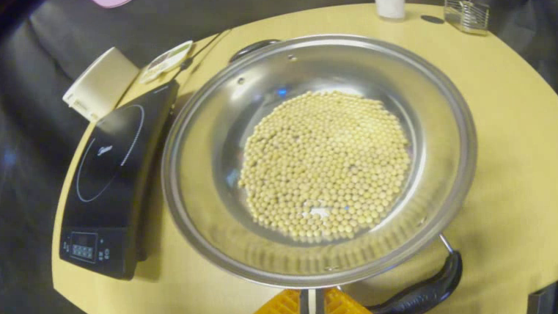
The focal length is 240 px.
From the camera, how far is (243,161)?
26.7 cm

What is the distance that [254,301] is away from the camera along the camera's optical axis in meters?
0.186

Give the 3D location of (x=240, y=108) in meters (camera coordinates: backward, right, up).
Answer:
(-0.284, -0.048, 0.069)

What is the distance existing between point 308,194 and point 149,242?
0.743 ft

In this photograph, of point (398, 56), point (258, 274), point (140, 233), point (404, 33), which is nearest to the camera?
point (258, 274)

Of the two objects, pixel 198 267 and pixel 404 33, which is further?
pixel 404 33

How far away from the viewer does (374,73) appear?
0.240 meters

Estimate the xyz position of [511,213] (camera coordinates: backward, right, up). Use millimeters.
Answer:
(-142, 229, -52)

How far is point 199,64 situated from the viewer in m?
0.508

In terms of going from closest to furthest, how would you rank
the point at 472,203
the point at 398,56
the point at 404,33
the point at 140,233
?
the point at 472,203
the point at 398,56
the point at 140,233
the point at 404,33

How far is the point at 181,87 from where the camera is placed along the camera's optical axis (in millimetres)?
463

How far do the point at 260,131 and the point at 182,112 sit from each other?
96mm

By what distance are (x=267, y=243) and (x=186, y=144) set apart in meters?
0.140

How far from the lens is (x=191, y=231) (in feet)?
0.567

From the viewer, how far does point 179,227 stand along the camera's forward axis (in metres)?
0.174

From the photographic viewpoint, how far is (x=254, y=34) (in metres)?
0.513

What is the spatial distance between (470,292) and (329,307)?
146mm

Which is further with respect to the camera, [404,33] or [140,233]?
[404,33]

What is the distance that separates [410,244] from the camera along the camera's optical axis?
117 millimetres

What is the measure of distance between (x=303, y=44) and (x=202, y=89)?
131 millimetres

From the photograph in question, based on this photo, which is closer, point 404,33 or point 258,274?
point 258,274

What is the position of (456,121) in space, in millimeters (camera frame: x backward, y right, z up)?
(-151, 141, 39)

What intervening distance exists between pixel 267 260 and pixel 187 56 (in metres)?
0.625
